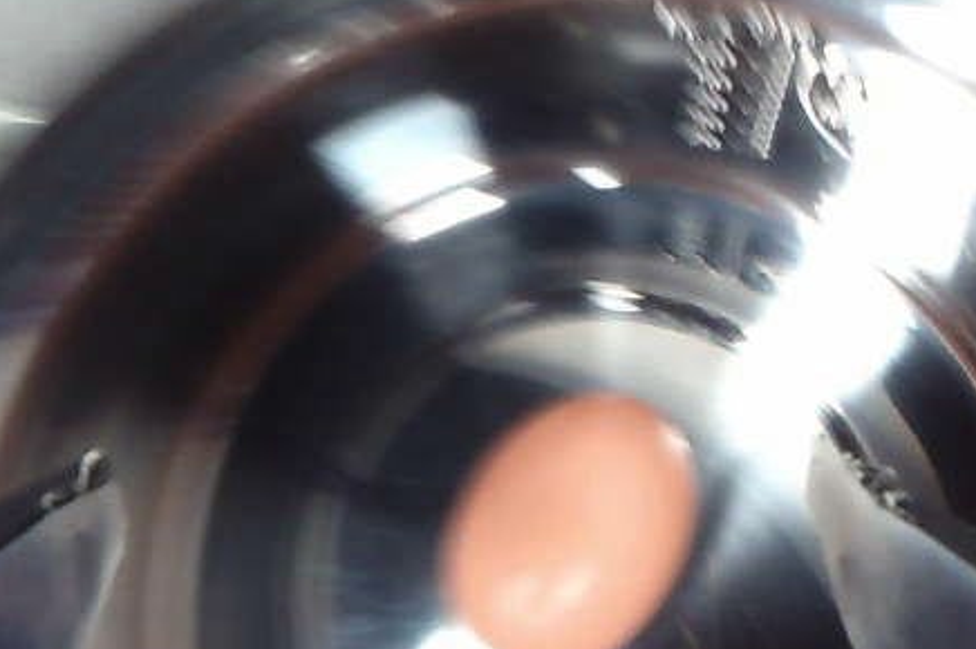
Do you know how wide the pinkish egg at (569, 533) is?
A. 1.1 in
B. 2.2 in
B
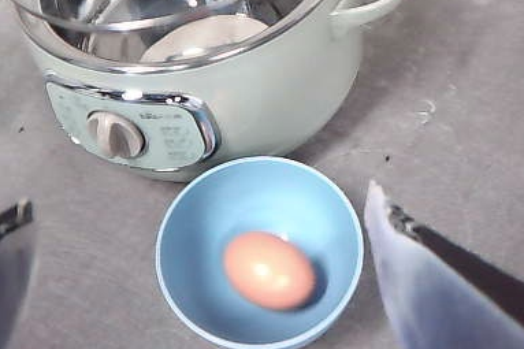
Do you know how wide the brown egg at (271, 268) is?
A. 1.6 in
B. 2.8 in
A
